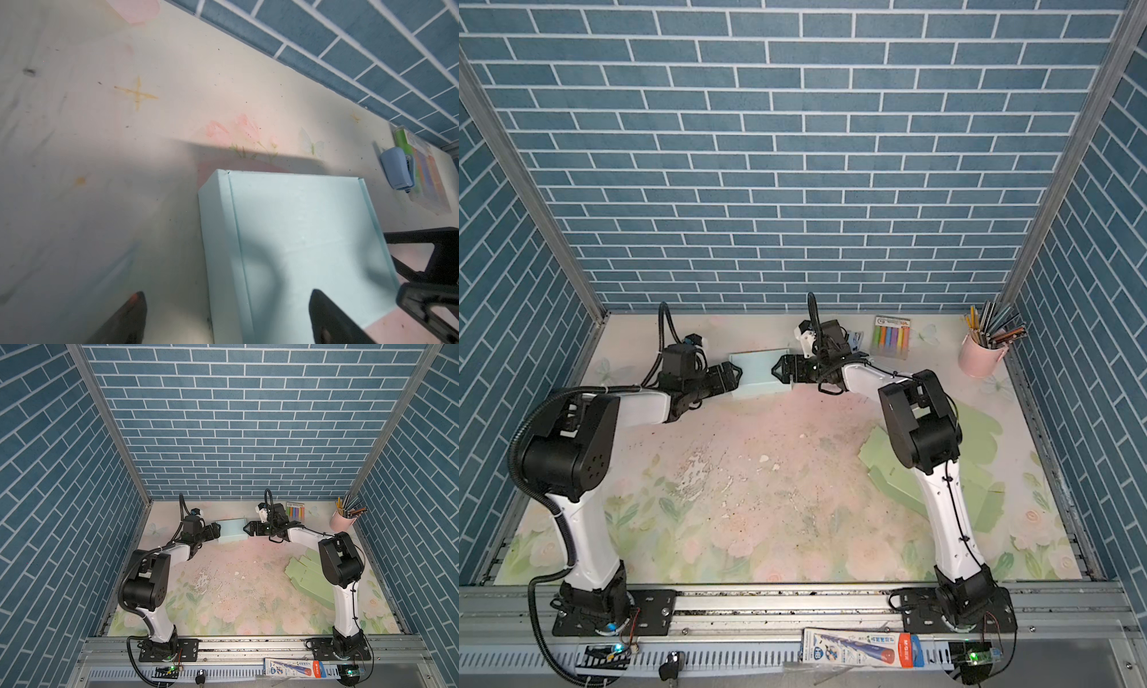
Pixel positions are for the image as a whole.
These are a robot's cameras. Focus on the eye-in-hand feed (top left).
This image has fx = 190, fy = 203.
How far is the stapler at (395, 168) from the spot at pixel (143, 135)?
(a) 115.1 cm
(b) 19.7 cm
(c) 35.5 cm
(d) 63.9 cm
c
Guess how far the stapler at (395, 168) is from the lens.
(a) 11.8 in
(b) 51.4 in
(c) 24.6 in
a
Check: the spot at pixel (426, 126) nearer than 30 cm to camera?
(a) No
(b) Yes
a
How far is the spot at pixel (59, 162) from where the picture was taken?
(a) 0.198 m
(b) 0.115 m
b
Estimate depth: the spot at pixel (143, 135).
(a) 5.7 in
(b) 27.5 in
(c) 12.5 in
a
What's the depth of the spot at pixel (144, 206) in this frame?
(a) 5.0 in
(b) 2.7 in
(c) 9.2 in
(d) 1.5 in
a
